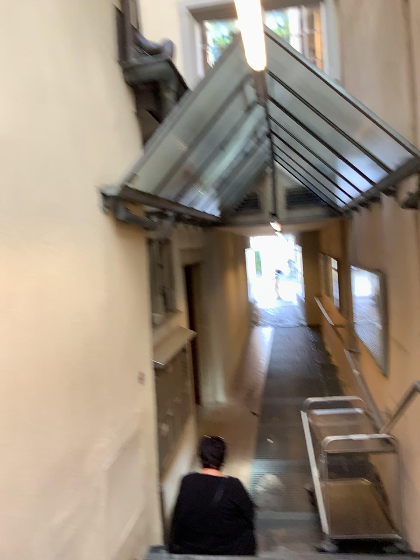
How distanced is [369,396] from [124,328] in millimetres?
2743

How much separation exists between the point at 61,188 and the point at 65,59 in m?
0.64

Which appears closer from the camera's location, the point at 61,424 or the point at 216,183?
the point at 61,424

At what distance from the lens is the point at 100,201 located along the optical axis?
2605mm

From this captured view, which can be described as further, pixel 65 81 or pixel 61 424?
pixel 65 81

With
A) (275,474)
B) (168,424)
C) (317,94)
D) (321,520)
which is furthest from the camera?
(275,474)

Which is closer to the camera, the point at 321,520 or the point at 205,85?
the point at 205,85

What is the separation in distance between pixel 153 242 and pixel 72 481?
108 inches

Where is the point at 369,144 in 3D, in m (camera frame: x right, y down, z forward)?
(0.91, -0.77, 2.68)

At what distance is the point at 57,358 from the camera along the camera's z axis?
81.7 inches

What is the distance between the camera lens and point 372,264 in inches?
177

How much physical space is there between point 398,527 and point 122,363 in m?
2.44

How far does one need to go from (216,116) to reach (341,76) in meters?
1.44

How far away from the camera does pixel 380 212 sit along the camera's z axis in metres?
4.05

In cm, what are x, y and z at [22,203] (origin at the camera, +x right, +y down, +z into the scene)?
(-75, -30, 186)

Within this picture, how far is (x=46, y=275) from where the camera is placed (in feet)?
6.62

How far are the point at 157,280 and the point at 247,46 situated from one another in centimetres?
250

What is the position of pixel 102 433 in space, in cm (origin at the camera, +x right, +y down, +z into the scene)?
(-58, 83, 250)

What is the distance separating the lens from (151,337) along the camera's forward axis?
3.44 meters

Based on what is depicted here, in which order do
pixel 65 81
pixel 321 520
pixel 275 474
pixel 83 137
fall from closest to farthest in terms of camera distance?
pixel 65 81 → pixel 83 137 → pixel 321 520 → pixel 275 474

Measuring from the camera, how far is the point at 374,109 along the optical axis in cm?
367

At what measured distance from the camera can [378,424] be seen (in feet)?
12.2

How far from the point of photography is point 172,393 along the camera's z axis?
426cm
